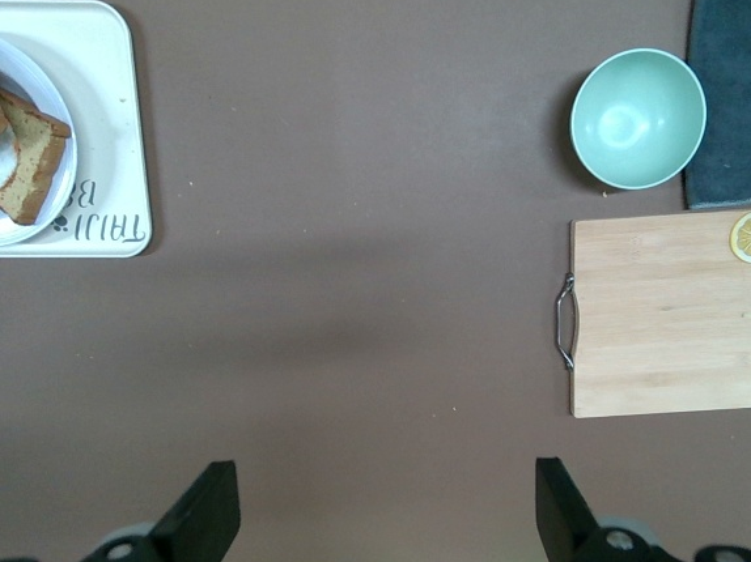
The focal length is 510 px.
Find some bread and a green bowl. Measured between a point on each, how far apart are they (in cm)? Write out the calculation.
Bread: at (42, 136), depth ≈ 51.5 cm
Green bowl: at (637, 118), depth ≈ 53.4 cm
Offset across the image ≈ 62.0 cm
Depth offset = 53.4 - 51.5 = 1.9 cm
Total distance = sqrt(offset across the image^2 + depth offset^2) = sqrt(62.0^2 + 1.9^2) = 62.0 cm
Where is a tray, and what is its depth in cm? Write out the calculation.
Pixel: (76, 39)
Opposite edges: (75, 0), (75, 256)
Apparent span = 256 - 0 = 256 px
True span ≈ 27.1 cm
Depth = focal length * true span / apparent span = 510 * 27.1 / 256 = 54.0 cm
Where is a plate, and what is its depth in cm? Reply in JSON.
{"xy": [24, 79], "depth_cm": 52.6}
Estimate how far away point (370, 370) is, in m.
0.604
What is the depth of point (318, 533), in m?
0.649
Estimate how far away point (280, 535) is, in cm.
65.0
